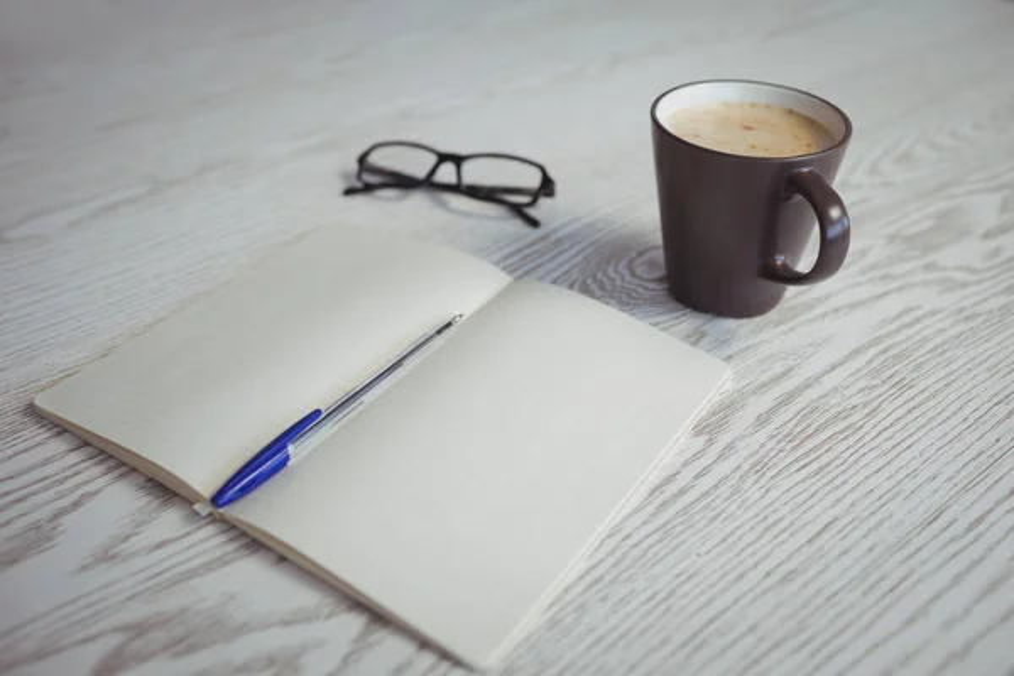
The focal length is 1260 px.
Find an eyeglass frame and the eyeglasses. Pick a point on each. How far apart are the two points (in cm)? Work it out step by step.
Eyeglass frame: pixel (458, 183), depth ≈ 71.3 cm
Eyeglasses: pixel (468, 174), depth ≈ 73.7 cm
Difference in the image plane ≈ 0.9 cm
Depth difference = 73.7 - 71.3 = 2.4 cm
Total distance = √(difference in the image plane² + depth difference²) = √(0.9² + 2.4²) = 2.6 cm
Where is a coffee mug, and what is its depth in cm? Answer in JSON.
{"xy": [747, 191], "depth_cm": 55.1}
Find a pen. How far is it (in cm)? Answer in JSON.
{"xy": [313, 426], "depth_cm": 51.0}
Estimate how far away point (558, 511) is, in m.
0.489
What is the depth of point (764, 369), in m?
0.576
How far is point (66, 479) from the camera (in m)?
0.511
